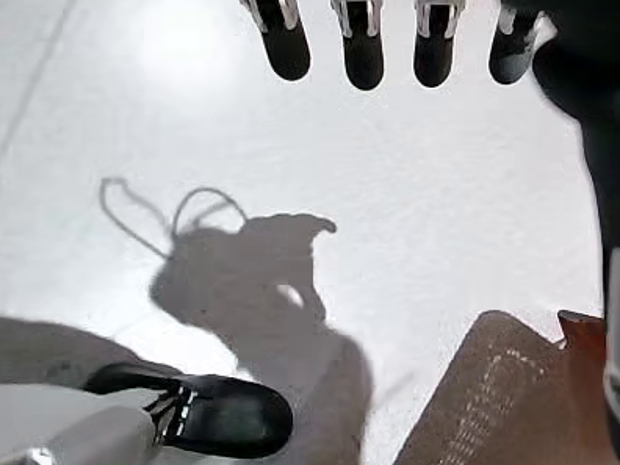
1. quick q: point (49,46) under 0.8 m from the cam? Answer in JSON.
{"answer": true}
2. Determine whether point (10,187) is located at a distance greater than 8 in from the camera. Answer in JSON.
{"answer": true}
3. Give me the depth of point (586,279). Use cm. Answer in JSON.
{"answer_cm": 61.8}
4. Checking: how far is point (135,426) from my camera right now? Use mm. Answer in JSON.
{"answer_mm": 321}
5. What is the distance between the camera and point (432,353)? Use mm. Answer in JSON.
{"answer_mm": 562}
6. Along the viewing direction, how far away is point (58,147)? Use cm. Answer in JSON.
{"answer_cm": 52.4}
